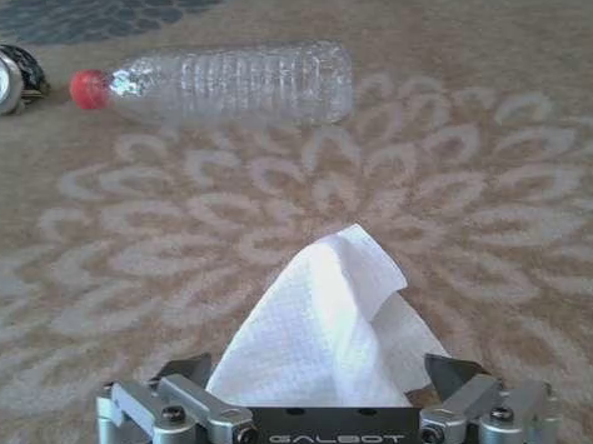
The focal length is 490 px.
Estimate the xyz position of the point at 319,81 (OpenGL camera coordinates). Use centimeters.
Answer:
(1.8, 11.0, -39.4)

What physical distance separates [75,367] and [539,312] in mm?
245

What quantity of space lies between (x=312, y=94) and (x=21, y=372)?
282mm

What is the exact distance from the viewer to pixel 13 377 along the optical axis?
0.815 ft

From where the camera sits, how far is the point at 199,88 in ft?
1.305

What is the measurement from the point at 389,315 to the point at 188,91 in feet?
0.846

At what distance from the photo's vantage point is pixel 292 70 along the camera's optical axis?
0.391 metres

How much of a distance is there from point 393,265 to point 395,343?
50mm

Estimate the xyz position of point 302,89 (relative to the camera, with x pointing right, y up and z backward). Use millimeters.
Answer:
(4, 105, -397)

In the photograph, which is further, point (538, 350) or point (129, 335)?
point (129, 335)

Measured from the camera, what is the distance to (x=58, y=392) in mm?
241

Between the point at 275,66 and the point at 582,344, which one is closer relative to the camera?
the point at 582,344

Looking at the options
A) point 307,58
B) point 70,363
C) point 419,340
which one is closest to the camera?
point 419,340

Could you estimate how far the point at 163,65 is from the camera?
399 millimetres

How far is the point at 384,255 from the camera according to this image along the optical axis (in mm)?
268

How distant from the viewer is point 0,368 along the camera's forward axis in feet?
0.829

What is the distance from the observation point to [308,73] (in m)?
0.391
